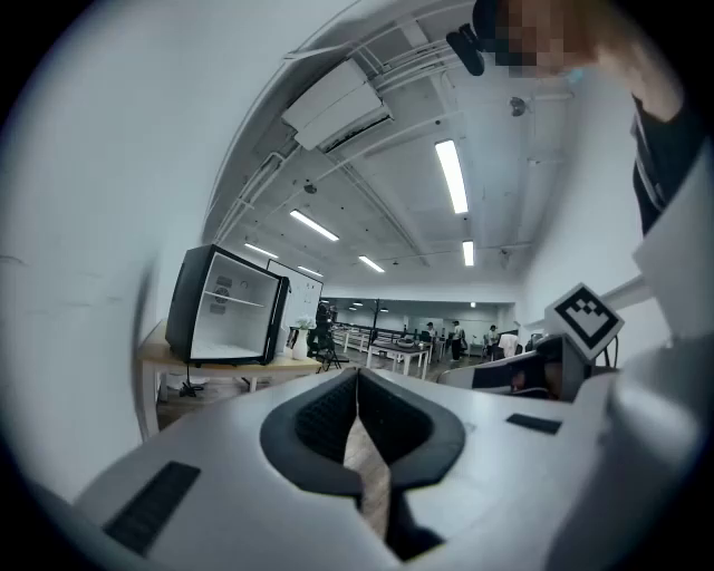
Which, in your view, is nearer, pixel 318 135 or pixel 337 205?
pixel 318 135

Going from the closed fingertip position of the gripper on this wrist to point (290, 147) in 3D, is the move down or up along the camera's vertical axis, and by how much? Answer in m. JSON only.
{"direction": "up", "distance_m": 1.822}

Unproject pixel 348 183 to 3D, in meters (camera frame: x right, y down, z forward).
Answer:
(-0.146, -1.933, 2.907)

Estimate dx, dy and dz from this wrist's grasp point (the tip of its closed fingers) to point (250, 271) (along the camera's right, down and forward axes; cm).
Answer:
(-52.7, -11.8, 63.2)

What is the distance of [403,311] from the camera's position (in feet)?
19.09

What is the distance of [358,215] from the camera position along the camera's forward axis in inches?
152.78

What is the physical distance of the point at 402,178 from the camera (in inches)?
101.67

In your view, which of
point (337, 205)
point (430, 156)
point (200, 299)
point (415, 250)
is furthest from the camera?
point (415, 250)

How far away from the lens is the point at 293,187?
3.22 m

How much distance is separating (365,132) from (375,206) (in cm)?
184.0

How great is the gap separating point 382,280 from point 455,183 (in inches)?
168.39

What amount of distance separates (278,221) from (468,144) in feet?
15.87

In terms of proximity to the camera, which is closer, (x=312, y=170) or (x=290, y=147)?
(x=290, y=147)

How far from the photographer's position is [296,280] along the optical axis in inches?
102.90

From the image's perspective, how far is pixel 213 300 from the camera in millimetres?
698

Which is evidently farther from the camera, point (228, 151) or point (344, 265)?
point (344, 265)

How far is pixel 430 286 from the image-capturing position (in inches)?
210.94

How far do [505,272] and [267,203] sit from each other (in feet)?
24.21

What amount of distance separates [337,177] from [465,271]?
480.3 cm

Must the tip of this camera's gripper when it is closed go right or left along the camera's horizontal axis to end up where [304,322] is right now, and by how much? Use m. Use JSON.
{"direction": "left", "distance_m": 0.361}

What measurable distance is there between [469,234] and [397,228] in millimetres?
1809

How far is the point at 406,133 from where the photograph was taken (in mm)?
1764

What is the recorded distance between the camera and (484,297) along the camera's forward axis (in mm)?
4577

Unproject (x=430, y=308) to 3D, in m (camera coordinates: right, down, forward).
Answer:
(2.619, 0.845, 5.633)

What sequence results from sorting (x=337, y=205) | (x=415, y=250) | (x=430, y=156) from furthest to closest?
(x=415, y=250), (x=337, y=205), (x=430, y=156)

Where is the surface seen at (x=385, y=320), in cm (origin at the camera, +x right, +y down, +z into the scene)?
(105.2, 130.4, 591.8)

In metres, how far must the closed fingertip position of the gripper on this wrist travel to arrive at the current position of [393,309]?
6.01
